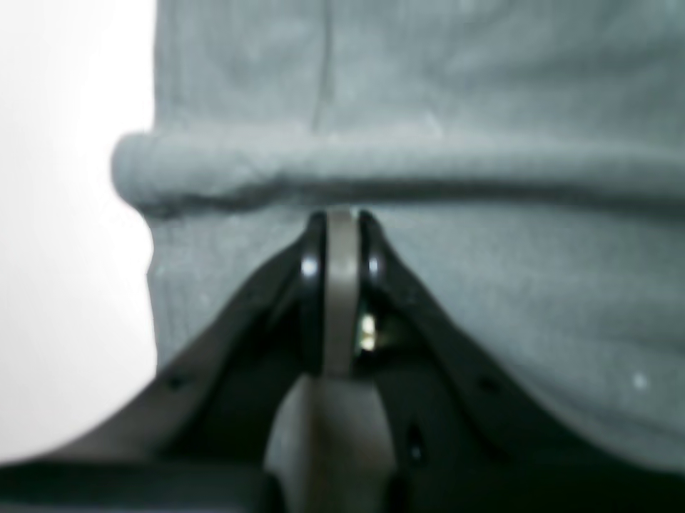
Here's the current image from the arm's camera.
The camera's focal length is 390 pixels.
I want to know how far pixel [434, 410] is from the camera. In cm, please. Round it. 7 cm
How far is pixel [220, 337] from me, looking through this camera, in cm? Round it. 7 cm
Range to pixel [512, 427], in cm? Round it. 6 cm
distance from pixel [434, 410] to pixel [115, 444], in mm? 50 mm
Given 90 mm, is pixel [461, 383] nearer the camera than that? yep
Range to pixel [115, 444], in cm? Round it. 5 cm
